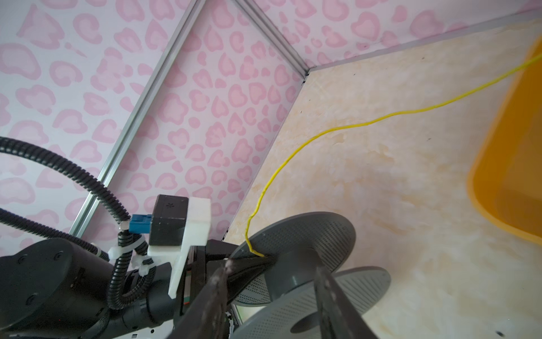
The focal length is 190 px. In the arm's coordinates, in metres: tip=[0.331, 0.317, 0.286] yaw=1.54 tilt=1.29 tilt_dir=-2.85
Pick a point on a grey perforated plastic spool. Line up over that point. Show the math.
Grey perforated plastic spool: pixel (322, 231)
Where the gripper would land: (427, 310)
Gap right in the image ≈ -0.039 m
Gap up in the image ≈ 0.069 m
Image right, in the arm's axes = (cos(yaw), sin(yaw)) = (cos(1.54), sin(1.54)) = (0.031, 1.000)
Image up, in the arm's axes = (-sin(yaw), cos(yaw)) = (-1.000, 0.031)
Move = gap right × image right + gap up × image up = -0.039 × (0.031, 1.000) + 0.069 × (-1.000, 0.031) = (-0.070, -0.037) m
Goal = tip + move = (0.331, 0.317) + (-0.070, -0.037) = (0.261, 0.280) m
Distance to move = √((-0.070)² + (-0.037)²) = 0.079 m
Lined up before moving (within 0.02 m)? 0.079 ≥ 0.02, so no
